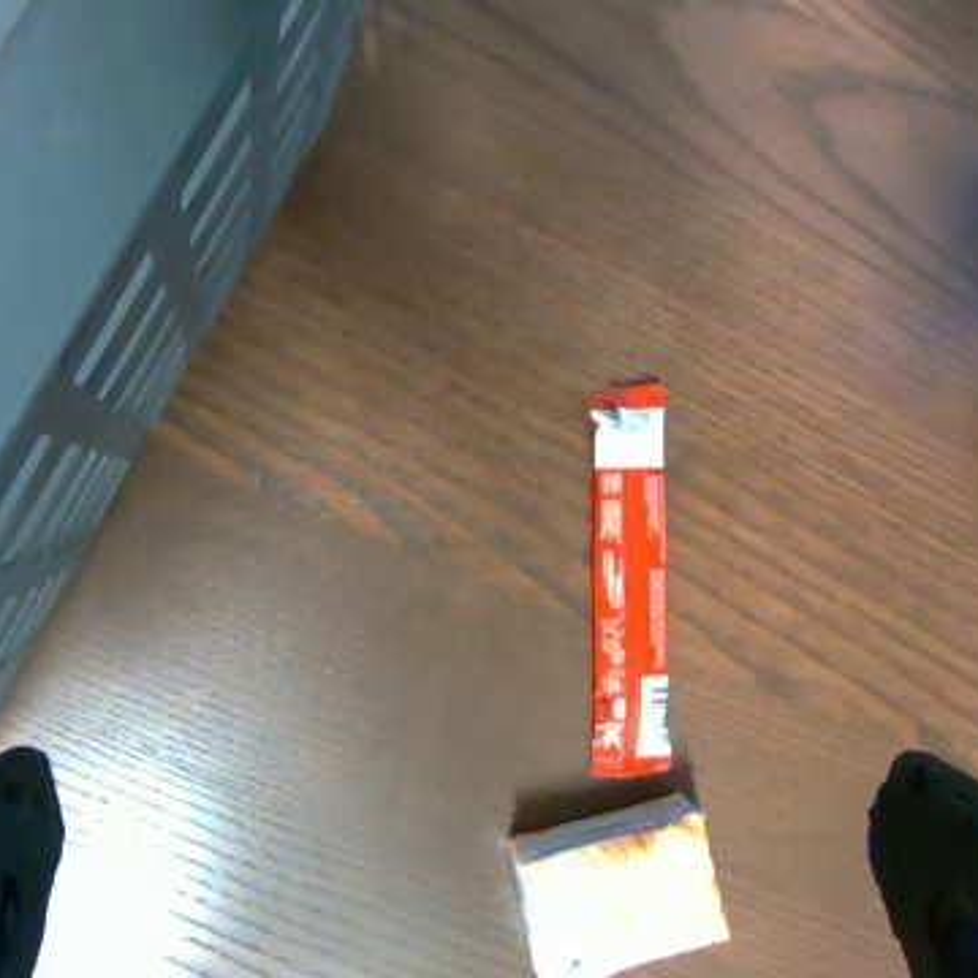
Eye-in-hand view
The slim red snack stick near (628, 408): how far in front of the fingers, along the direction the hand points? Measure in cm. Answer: Around 26.8 centimeters.
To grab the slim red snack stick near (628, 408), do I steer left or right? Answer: Right.
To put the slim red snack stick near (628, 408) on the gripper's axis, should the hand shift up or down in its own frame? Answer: Down.
